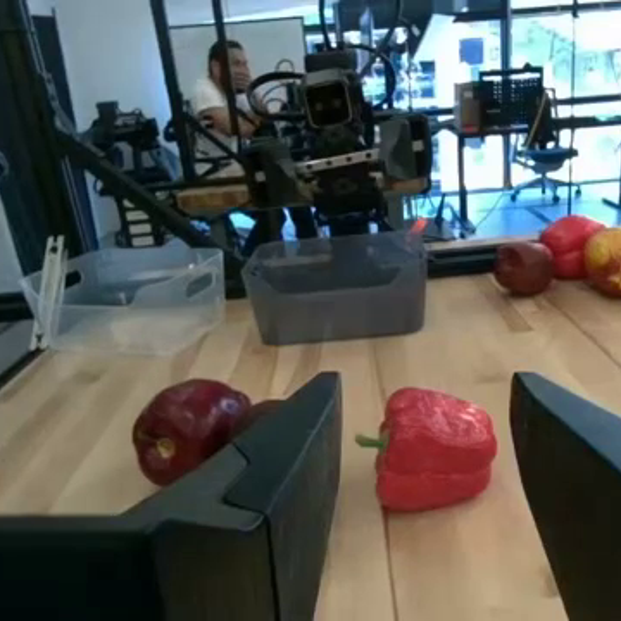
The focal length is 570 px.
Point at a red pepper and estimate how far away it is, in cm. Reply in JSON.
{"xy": [437, 442], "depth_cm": 33.1}
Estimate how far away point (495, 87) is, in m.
3.603
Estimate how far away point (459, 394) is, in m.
0.476
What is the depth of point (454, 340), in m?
0.579
